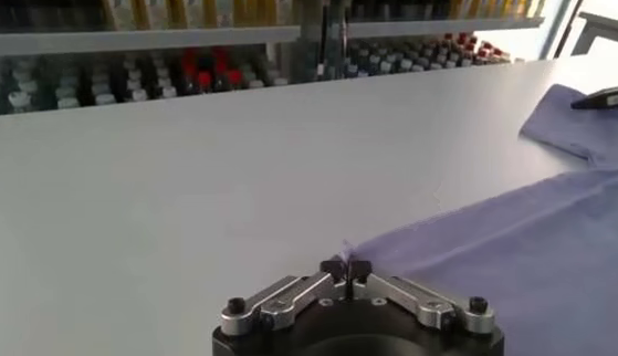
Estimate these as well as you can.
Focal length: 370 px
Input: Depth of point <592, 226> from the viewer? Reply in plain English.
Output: It's 27.5 cm away.
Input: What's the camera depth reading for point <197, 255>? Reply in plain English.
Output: Close to 22.7 cm.
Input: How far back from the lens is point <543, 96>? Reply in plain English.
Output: 48.1 cm from the camera.
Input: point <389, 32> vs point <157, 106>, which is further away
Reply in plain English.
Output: Probably point <389, 32>.
